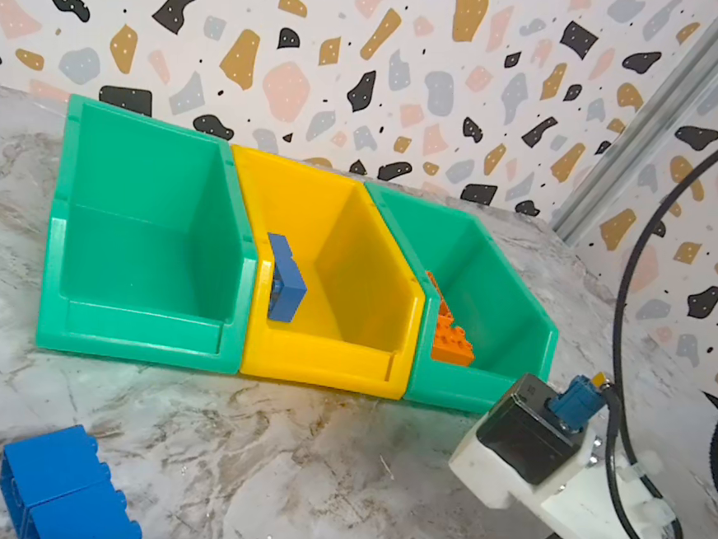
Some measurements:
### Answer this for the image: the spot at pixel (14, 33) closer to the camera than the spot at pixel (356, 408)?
nope

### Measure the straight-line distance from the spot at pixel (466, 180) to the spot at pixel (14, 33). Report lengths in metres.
0.592

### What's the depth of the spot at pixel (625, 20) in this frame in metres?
0.799

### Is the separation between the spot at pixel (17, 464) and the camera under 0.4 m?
yep

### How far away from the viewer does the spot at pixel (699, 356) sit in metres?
0.810

